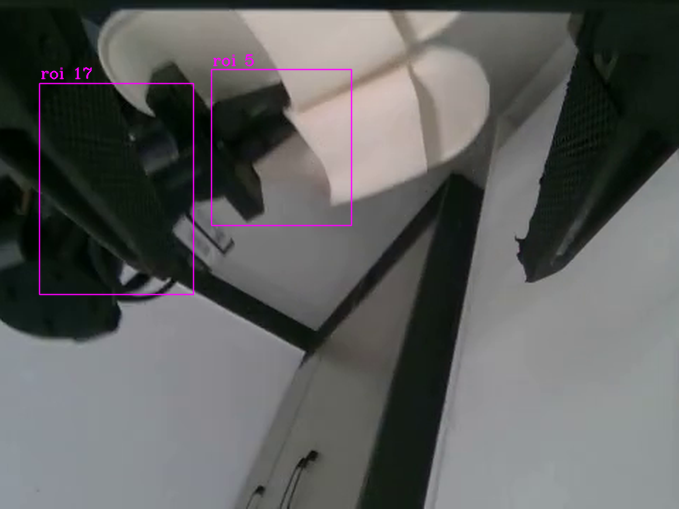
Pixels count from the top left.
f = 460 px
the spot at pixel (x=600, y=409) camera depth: 17.3 cm
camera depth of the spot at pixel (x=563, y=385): 19.8 cm
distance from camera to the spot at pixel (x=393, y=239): 95.0 cm
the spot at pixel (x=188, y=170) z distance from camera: 27.8 cm
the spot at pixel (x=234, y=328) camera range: 115.1 cm
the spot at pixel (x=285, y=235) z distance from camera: 107.1 cm
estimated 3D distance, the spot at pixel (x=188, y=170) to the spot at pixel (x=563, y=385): 23.3 cm
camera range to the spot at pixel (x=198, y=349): 108.9 cm
